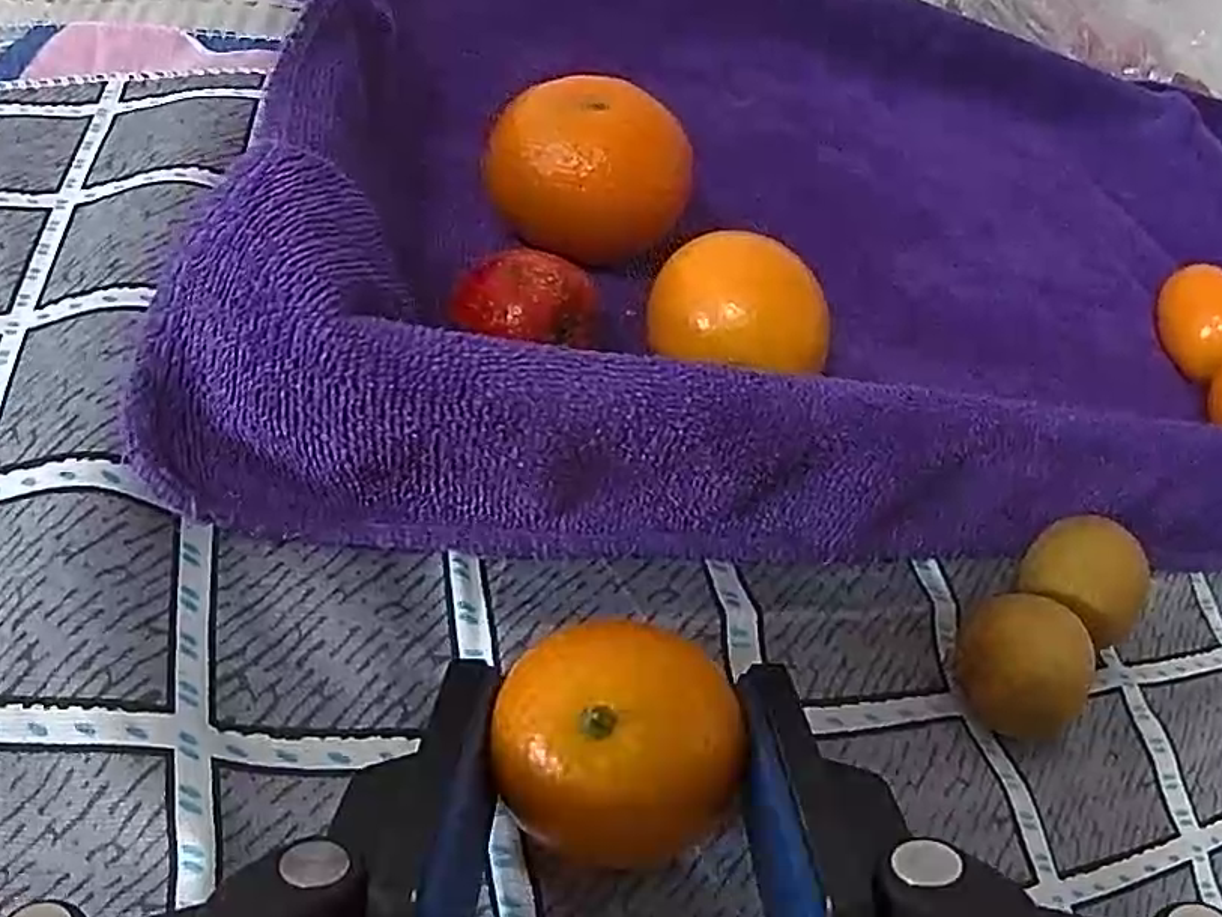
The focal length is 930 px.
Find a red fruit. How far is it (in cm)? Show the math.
Pixel: (519, 296)
Edges: (459, 285), (599, 304)
Apparent size = sqrt((599 - 459)^2 + (304 - 285)^2) = 141 px
Actual size: about 2.4 cm
Depth = focal length * actual size / apparent size = 930 * 2.4 / 141 = 15.8 cm
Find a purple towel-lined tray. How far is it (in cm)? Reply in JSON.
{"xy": [986, 200], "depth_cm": 26.2}
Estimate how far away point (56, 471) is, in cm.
12.1
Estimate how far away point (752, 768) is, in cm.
10.2
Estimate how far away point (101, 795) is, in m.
0.098
